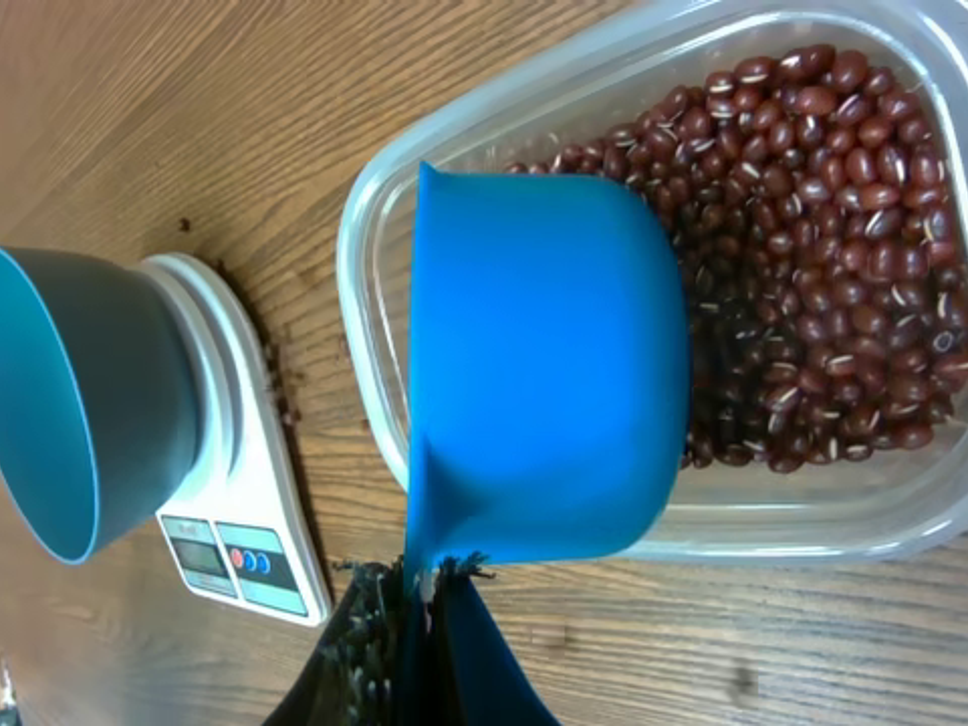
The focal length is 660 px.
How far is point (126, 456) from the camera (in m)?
0.295
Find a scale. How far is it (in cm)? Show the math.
Location: (230, 521)
Opposite edges: (161, 254), (258, 612)
Size in the image = √((258 - 161)² + (612 - 254)²) = 371 px
Real size ≈ 22.0 cm
Depth = focal length · real size / size in the image = 660 · 22.0 / 371 = 39.1 cm
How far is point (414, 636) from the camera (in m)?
0.072
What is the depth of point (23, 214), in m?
0.560
